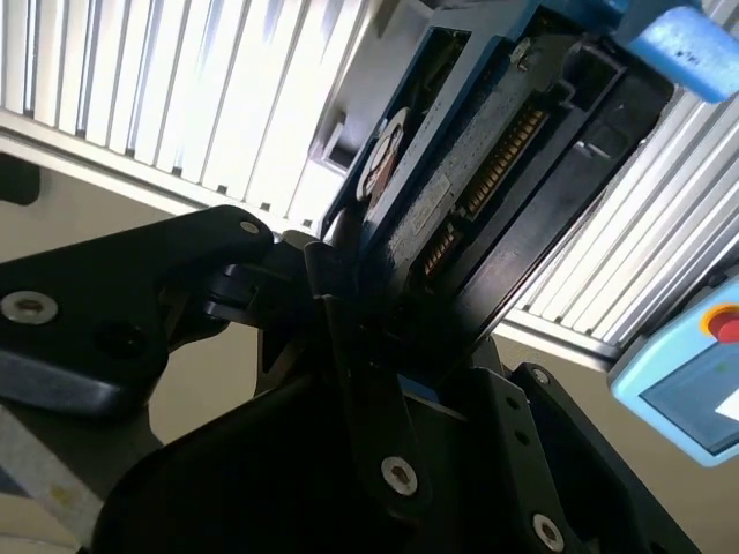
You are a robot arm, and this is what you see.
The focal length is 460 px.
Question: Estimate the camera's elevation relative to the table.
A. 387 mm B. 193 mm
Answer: A

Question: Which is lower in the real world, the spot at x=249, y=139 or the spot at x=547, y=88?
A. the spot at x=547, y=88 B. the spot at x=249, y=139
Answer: B

